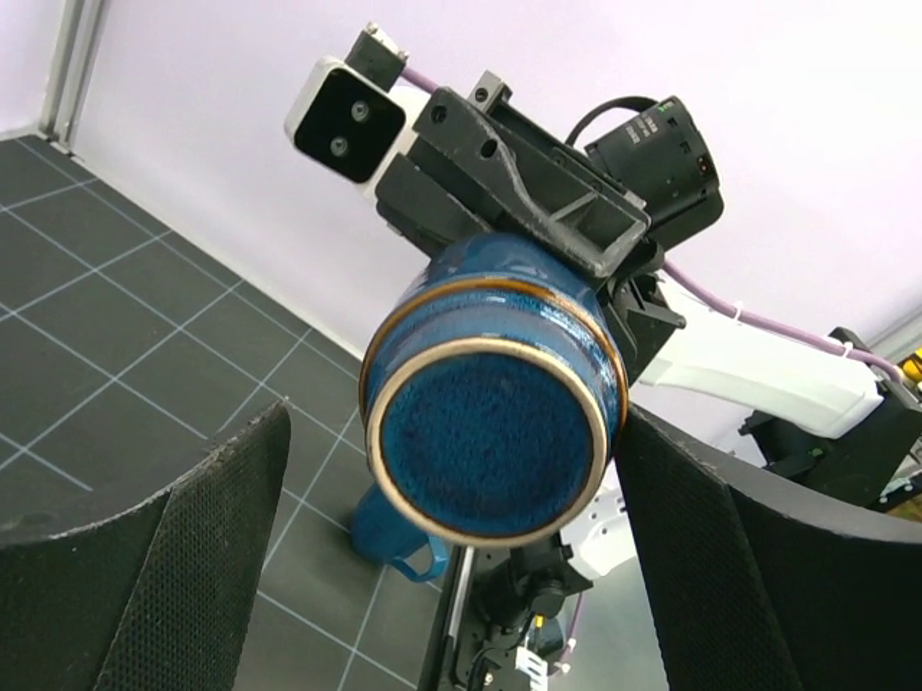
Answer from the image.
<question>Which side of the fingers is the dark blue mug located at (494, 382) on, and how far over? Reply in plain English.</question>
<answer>0.9 centimetres right, more or less.</answer>
